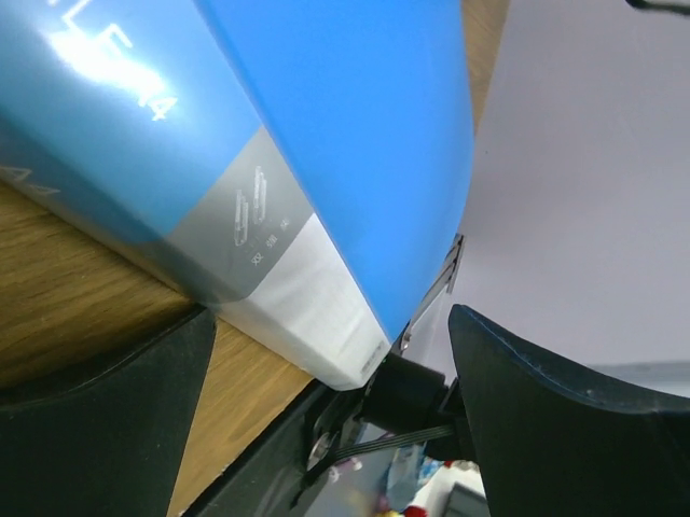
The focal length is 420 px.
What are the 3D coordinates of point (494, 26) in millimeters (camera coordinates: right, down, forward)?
(149, -242, 425)

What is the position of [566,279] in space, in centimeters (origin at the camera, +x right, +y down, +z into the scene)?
(29.8, 2.2, 57.2)

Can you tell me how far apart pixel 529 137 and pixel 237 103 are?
1.711 ft

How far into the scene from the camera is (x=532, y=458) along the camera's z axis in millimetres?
84

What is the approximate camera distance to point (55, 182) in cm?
7.5

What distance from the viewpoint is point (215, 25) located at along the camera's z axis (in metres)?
0.087

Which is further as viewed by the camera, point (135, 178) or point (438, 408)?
point (438, 408)

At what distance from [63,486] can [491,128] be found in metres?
0.574

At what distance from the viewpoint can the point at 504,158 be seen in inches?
21.91

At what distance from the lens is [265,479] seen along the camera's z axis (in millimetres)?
249

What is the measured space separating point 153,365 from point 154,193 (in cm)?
4.6

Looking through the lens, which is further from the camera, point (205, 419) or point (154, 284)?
point (205, 419)

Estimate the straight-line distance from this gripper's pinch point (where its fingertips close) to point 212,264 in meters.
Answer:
0.052

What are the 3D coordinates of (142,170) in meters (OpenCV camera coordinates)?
(-0.040, -0.018, 0.081)

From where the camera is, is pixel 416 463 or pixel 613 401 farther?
pixel 416 463

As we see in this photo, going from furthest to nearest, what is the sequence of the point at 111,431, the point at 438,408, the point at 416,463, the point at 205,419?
1. the point at 416,463
2. the point at 438,408
3. the point at 205,419
4. the point at 111,431

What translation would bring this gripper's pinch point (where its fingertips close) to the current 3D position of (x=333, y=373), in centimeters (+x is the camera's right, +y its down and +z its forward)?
(-0.1, 3.9, 7.2)

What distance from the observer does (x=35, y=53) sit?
6.2 cm

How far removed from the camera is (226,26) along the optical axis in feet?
0.297

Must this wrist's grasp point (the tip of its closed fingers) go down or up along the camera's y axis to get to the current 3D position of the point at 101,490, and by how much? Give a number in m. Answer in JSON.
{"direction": "down", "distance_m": 0.027}

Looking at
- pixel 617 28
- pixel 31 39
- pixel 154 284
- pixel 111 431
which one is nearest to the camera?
pixel 31 39

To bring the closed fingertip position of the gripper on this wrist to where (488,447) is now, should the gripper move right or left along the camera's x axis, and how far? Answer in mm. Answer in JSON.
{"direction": "right", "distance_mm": 43}

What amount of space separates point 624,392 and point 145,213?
0.318ft

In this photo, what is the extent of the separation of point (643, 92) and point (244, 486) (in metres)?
0.554

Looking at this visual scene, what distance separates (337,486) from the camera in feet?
1.356

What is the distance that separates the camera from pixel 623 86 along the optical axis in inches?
18.67
